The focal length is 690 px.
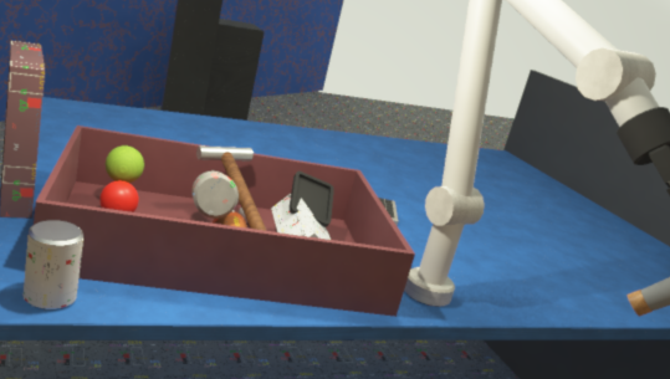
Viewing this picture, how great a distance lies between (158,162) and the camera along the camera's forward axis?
1.398m

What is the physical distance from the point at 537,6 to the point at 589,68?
14.9 centimetres

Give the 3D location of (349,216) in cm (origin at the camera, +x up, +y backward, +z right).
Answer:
(-5.9, -148.9, 3.1)

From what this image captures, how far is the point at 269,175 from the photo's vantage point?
1.457 meters

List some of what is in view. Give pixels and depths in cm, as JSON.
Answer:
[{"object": "can", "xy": [52, 265], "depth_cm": 91.9}, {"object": "tray", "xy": [312, 196], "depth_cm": 133.0}, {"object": "hammer", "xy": [235, 175], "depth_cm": 129.6}]

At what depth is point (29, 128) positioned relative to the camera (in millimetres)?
1126

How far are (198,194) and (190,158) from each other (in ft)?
0.875

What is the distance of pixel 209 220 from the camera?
4.452 feet

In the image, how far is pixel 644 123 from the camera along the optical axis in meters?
0.904

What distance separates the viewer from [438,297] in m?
1.240

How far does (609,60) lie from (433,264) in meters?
0.471

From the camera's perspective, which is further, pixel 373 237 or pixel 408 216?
pixel 408 216

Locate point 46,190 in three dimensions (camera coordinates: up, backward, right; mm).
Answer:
(-2, -1029, -445)

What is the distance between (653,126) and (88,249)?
80.4cm

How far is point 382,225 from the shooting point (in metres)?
1.283

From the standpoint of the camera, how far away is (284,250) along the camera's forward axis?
3.586ft
